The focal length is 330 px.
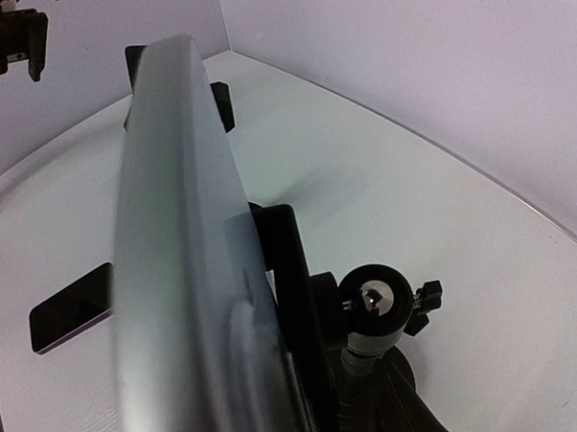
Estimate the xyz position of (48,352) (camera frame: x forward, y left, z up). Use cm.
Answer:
(29.8, 28.7, -16.5)

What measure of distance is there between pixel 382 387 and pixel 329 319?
2.7cm

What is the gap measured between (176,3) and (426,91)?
639mm

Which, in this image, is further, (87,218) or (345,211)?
(87,218)

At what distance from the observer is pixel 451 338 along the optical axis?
10.82 inches

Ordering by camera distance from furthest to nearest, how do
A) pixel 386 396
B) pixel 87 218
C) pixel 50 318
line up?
1. pixel 87 218
2. pixel 50 318
3. pixel 386 396

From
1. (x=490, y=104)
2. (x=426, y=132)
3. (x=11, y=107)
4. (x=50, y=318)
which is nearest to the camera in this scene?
(x=50, y=318)

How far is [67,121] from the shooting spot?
2.173 ft

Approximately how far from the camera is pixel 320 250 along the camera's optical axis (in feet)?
1.185

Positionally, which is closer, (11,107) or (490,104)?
(490,104)

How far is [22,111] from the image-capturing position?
0.566 m

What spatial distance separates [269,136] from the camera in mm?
515

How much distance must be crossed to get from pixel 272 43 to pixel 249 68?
0.080 metres

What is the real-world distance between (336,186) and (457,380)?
27.4cm

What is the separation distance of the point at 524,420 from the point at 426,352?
0.124m

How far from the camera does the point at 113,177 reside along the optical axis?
500mm

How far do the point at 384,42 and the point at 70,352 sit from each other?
0.610 m

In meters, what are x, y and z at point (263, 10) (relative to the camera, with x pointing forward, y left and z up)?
(0.634, 0.053, 0.458)

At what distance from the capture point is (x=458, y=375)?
0.821ft

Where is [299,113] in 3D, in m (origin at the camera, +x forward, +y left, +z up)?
(0.551, -0.020, 0.177)

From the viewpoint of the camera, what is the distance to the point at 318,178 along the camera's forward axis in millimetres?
437

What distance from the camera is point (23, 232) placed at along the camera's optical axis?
17.43 inches

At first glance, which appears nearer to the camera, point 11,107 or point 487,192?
point 487,192
